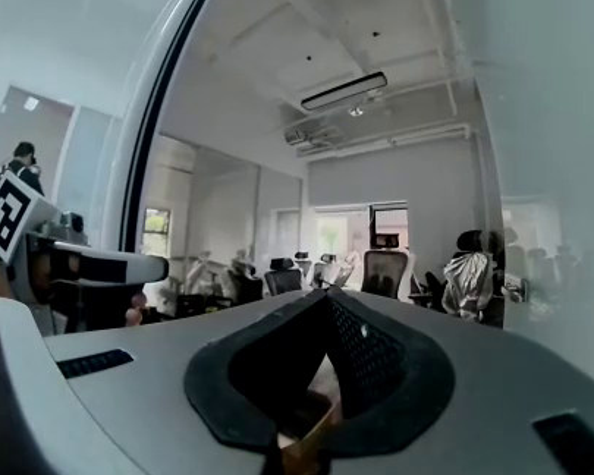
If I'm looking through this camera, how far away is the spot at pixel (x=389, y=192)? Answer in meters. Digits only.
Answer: 3.68
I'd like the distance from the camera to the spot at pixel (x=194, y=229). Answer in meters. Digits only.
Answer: 3.13
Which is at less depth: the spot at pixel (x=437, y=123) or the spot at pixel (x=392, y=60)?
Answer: spot at pixel (x=392, y=60)
